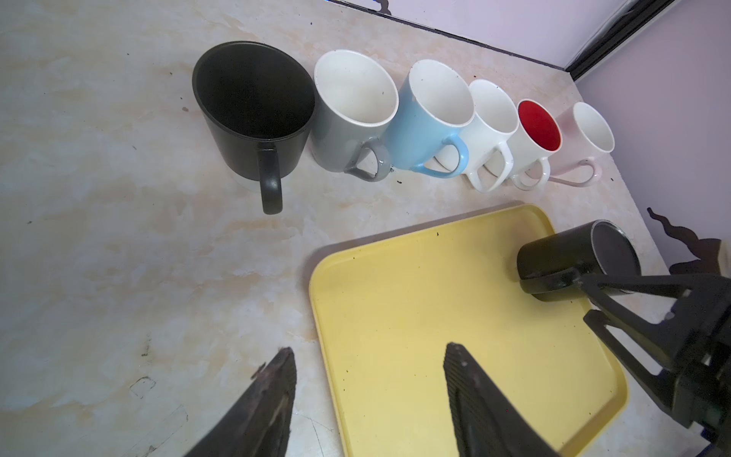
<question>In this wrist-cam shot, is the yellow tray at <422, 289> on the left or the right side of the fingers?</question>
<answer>Right</answer>
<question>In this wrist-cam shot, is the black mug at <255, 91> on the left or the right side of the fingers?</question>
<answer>Left</answer>
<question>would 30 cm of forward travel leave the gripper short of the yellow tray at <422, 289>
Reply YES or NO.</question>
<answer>NO</answer>
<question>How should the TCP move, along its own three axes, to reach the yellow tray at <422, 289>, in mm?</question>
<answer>Right 63 mm, down 113 mm, forward 167 mm</answer>
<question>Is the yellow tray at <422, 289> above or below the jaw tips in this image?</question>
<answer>Above</answer>
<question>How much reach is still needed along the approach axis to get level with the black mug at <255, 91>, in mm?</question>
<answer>198 mm</answer>
